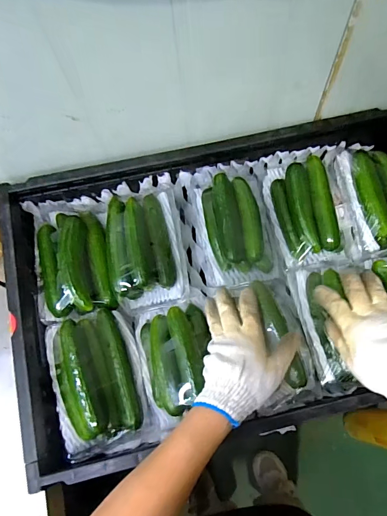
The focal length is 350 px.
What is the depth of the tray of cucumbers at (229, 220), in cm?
52.2
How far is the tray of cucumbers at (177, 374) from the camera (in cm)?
45.6
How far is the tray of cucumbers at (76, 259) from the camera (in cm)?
48.1
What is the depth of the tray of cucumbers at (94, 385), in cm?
45.4
